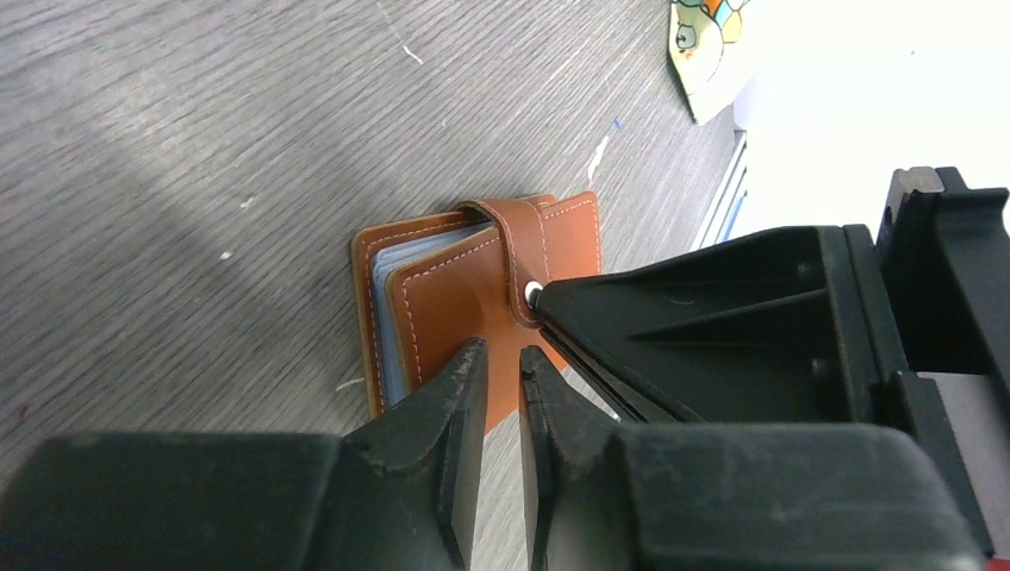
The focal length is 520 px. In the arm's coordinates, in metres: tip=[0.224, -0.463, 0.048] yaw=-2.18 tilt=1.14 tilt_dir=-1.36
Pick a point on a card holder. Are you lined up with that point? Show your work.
Card holder: pixel (447, 267)
Spot straight below the gripper: (496, 350)
Offset right in the picture ≈ -0.011 m
Offset up in the picture ≈ 0.025 m
Picture right, in the arm's axes = (cos(yaw), sin(yaw)) = (cos(-2.18), sin(-2.18)) = (-0.572, -0.820)
Picture up, in the arm's axes = (-sin(yaw), cos(yaw)) = (0.820, -0.572)
Move = offset right · picture right + offset up · picture up = -0.011 · (-0.572, -0.820) + 0.025 · (0.820, -0.572) = (0.027, -0.005) m
New position = tip + move = (0.224, -0.463) + (0.027, -0.005) = (0.251, -0.468) m
Length of the move = √(0.027² + (-0.005)²) = 0.027 m
Lined up (within 0.02 m)? 0.027 ≥ 0.02, so no
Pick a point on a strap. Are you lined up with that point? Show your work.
Strap: pixel (517, 214)
Spot straight below the gripper: (496, 350)
Offset right in the picture ≈ 0.023 m
Offset up in the picture ≈ 0.039 m
Picture right, in the arm's axes = (cos(yaw), sin(yaw)) = (cos(-2.18), sin(-2.18)) = (-0.572, -0.820)
Picture up, in the arm's axes = (-sin(yaw), cos(yaw)) = (0.820, -0.572)
Move = offset right · picture right + offset up · picture up = 0.023 · (-0.572, -0.820) + 0.039 · (0.820, -0.572) = (0.019, -0.041) m
New position = tip + move = (0.224, -0.463) + (0.019, -0.041) = (0.243, -0.504) m
Length of the move = √(0.019² + (-0.041)²) = 0.045 m
Lined up (within 0.02 m)? 0.045 ≥ 0.02, so no
